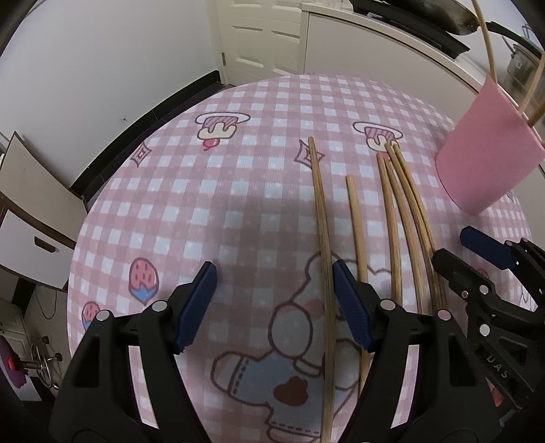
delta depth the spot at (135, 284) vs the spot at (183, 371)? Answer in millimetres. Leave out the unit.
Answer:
23
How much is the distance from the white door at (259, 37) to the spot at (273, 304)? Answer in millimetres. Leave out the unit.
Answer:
1308
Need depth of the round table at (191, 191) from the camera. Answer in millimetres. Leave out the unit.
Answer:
147
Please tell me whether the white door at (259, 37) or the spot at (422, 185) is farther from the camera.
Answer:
white door at (259, 37)
